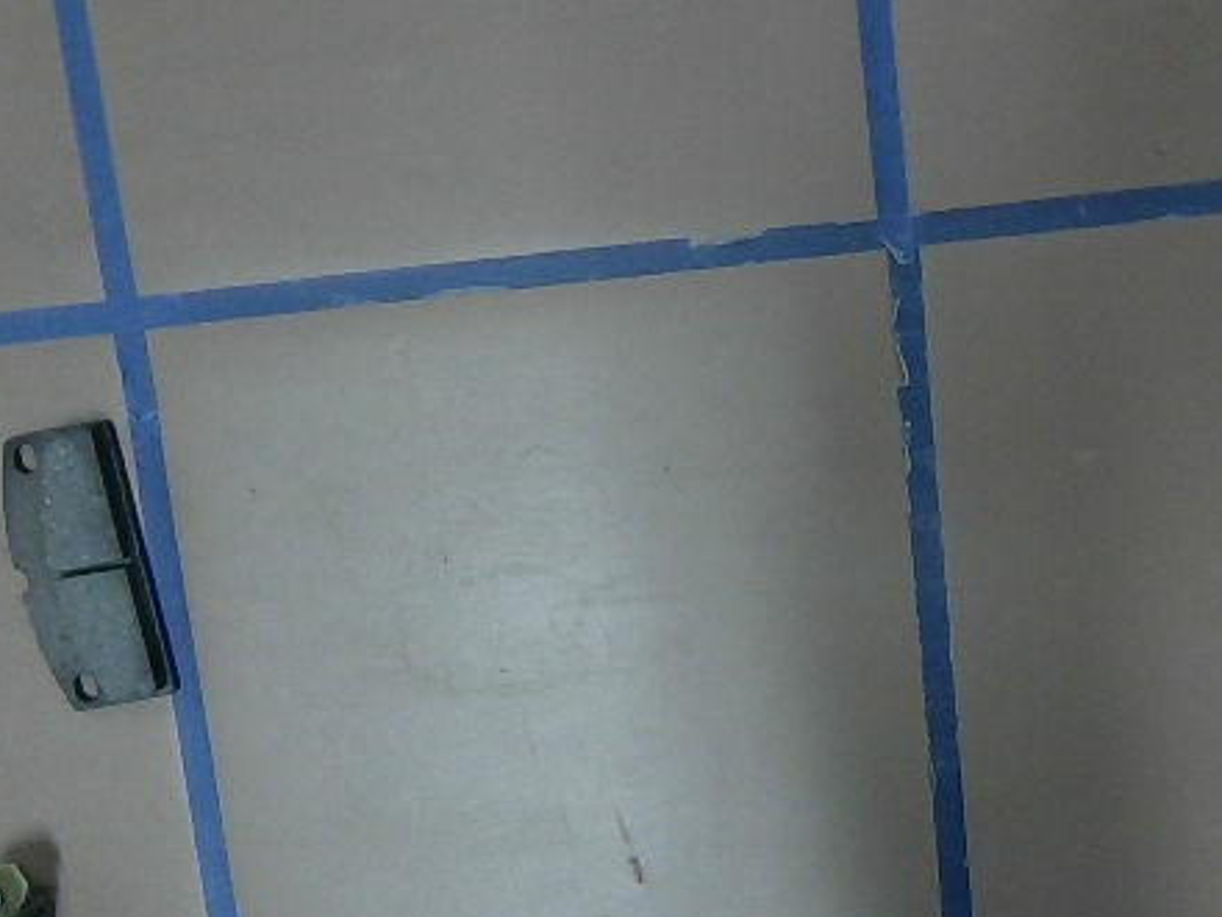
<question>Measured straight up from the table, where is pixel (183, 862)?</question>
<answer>It's 0.0 in up.</answer>
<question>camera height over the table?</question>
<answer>It's 15.8 in up.</answer>
